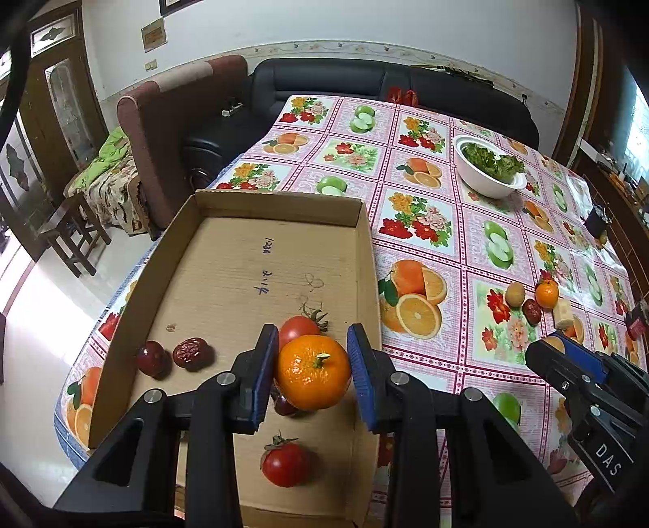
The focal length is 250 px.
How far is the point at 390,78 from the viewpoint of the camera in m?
1.045

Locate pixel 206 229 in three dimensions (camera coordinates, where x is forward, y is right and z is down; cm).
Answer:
(28.1, -12.8, -4.5)

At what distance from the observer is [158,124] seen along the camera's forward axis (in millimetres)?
906

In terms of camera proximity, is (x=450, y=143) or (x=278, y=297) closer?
(x=278, y=297)

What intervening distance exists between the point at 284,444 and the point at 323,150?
414 millimetres

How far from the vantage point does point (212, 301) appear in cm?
21.9

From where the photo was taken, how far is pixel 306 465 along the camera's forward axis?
0.122 meters

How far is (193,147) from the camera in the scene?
1.092 meters

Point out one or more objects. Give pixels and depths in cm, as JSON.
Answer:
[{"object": "cardboard tray", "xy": [226, 259], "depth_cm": 25.1}, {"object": "orange mandarin", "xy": [313, 379], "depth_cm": 9.6}, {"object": "red date", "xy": [191, 353], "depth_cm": 17.1}, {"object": "dark cherry", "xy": [151, 358], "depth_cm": 16.2}]

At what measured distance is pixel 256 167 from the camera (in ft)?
1.223

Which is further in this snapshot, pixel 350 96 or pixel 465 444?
pixel 350 96

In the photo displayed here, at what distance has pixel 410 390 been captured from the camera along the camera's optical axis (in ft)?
0.230

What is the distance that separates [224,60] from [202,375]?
178.3 cm

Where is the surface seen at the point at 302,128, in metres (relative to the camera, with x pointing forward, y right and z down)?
(0.442, -0.019, -0.273)

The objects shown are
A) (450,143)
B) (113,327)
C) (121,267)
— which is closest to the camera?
(113,327)

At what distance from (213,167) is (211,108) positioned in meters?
0.449

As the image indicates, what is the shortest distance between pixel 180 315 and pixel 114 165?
202.3 centimetres

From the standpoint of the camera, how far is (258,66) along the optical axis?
1.211 meters
